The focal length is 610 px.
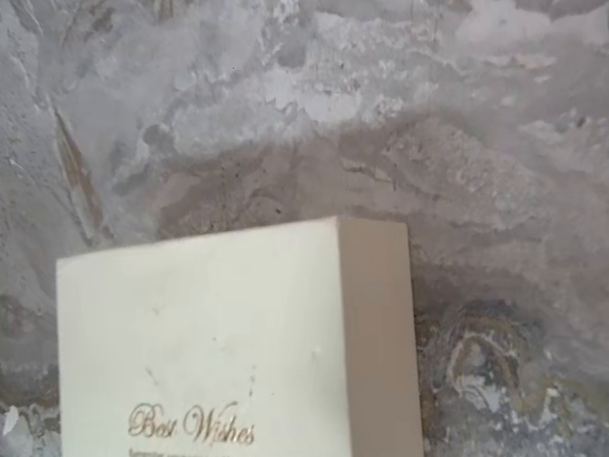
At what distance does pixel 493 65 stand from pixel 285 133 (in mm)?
64

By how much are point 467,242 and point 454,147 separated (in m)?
0.02

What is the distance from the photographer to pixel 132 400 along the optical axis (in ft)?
0.53

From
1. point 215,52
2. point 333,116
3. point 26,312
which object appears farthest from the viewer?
point 26,312

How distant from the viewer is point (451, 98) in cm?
15.3

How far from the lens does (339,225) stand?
129 mm

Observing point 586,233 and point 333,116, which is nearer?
point 586,233

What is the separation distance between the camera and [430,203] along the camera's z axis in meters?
0.15

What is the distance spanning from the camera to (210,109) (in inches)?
7.84

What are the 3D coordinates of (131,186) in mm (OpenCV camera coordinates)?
(-59, -14, 218)

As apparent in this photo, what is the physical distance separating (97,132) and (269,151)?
7.8 centimetres

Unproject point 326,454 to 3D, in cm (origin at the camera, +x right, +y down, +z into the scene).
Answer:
(0.5, 4.4, 12.8)

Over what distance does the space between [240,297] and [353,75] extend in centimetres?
6.7

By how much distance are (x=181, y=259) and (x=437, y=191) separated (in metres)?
0.07

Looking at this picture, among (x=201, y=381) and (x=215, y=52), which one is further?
(x=215, y=52)

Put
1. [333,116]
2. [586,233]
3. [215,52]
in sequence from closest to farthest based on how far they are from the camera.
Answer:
[586,233], [333,116], [215,52]

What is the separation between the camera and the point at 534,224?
5.49 inches

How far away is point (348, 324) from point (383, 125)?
0.06 meters

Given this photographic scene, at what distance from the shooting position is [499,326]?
0.14 metres

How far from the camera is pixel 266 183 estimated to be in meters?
0.18

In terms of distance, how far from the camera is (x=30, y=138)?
0.825 ft

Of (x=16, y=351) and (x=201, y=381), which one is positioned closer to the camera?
(x=201, y=381)

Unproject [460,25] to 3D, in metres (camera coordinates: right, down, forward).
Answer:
(0.040, -0.048, 0.152)
